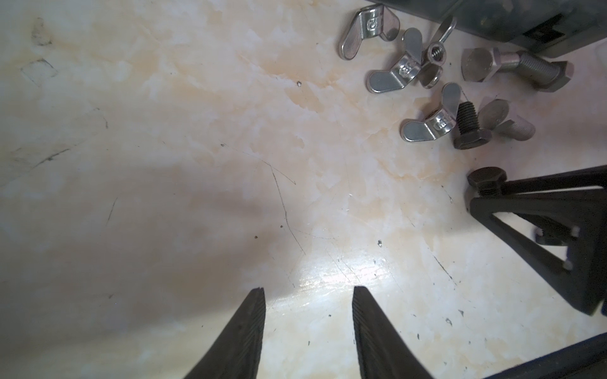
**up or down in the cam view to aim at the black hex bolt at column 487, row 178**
up

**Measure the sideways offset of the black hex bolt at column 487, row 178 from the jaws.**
right by 151 mm

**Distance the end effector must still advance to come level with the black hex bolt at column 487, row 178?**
~95 mm

